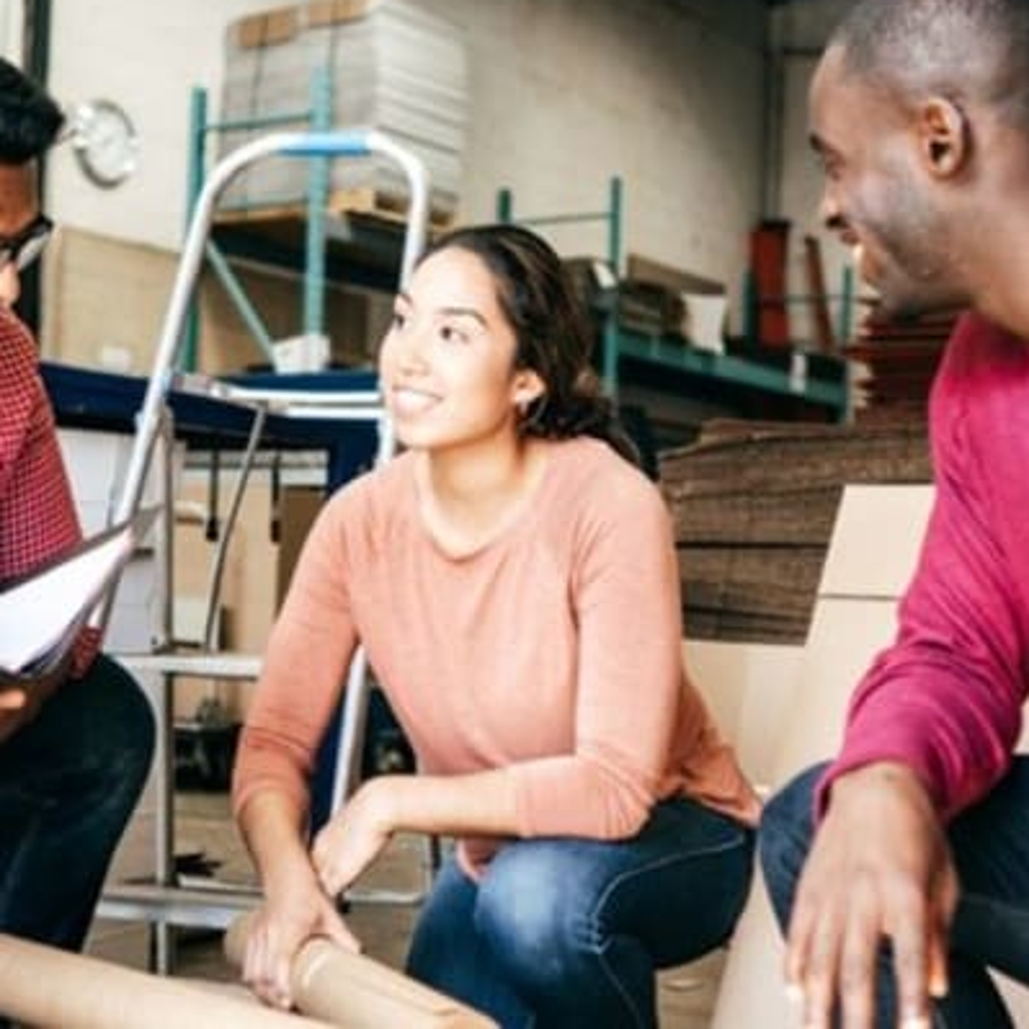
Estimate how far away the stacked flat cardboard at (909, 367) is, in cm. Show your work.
Edge pixels: (902, 315), (902, 421)
Actual size ≈ 26.7 cm
Apparent size = 421 − 315 = 106 px
Focal length ≈ 1820 px
Distance = focal length × actual size / apparent size = 1820 × 26.7 / 106 = 458.4 cm
